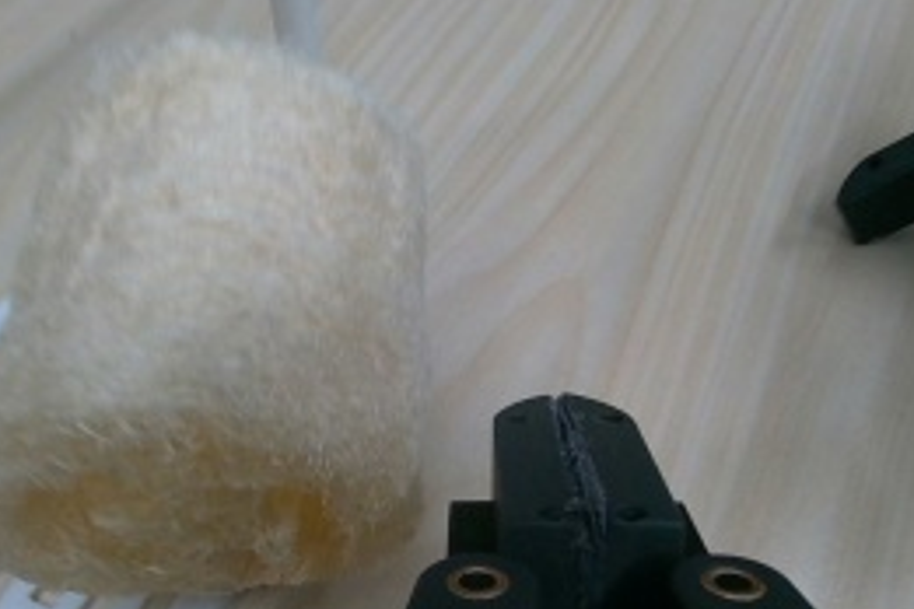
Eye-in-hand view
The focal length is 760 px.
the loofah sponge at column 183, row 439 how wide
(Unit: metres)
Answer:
roughly 0.054 m
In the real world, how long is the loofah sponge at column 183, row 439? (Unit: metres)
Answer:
roughly 0.082 m
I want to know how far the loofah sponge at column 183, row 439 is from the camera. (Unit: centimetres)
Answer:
roughly 9.0 cm
